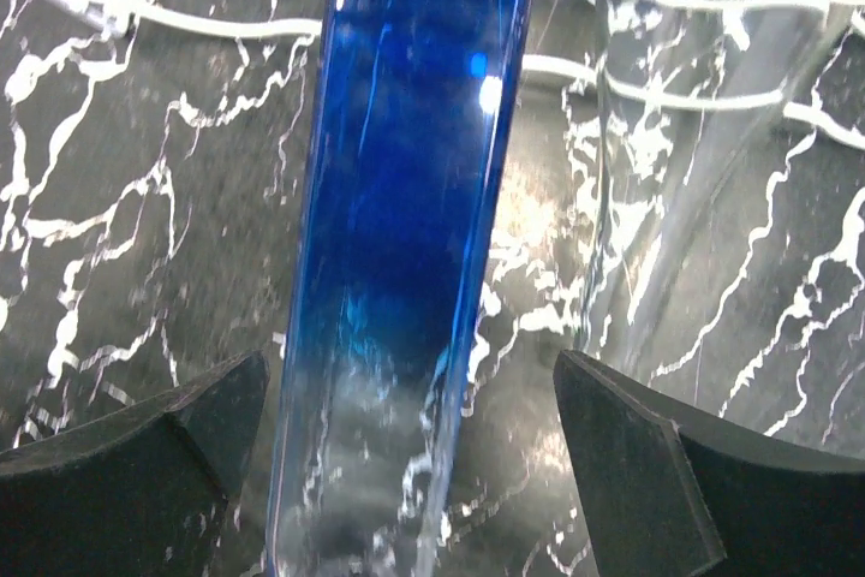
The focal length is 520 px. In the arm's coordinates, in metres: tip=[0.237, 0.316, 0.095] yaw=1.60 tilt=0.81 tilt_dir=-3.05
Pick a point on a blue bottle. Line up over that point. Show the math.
Blue bottle: pixel (413, 239)
Going straight down, the gripper lands at: (421, 325)
Error right in the picture ≈ -0.003 m
Error up in the picture ≈ 0.037 m
Picture right, in the arm's axes = (cos(yaw), sin(yaw)) = (cos(1.60), sin(1.60)) = (-0.029, 1.000)
Picture up, in the arm's axes = (-sin(yaw), cos(yaw)) = (-1.000, -0.029)
Move = error right · picture right + error up · picture up = -0.003 · (-0.029, 1.000) + 0.037 · (-1.000, -0.029) = (-0.037, -0.004) m
Target = tip + move = (0.237, 0.316) + (-0.037, -0.004) = (0.200, 0.312) m
Distance to move = √((-0.037)² + (-0.004)²) = 0.037 m
Lined up already (within 0.02 m)? 0.037 ≥ 0.02, so no
